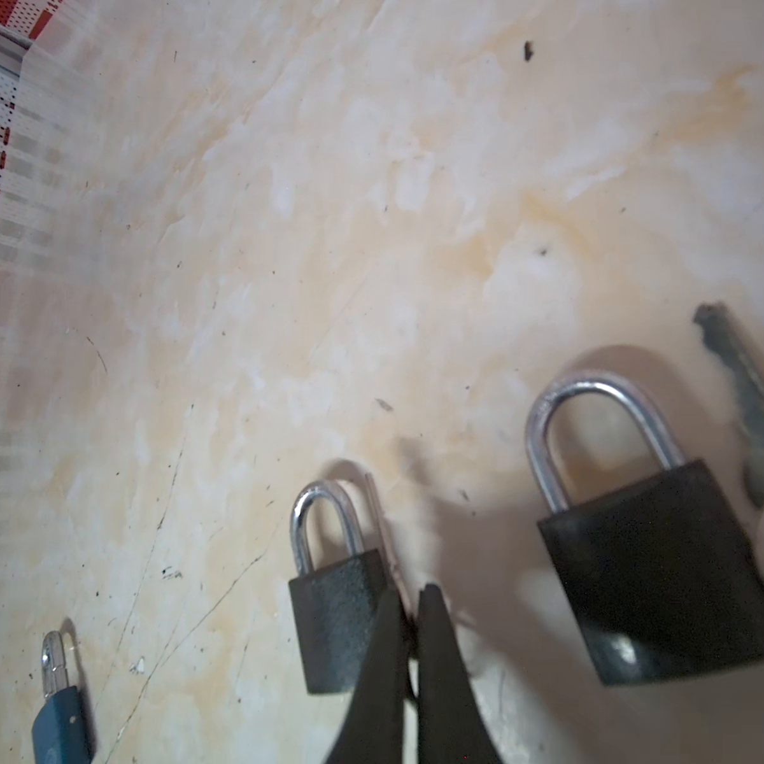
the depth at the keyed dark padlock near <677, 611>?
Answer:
0.069 meters
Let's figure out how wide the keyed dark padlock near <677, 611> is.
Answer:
0.030 meters
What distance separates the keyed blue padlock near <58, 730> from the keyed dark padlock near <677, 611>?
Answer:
0.277 meters
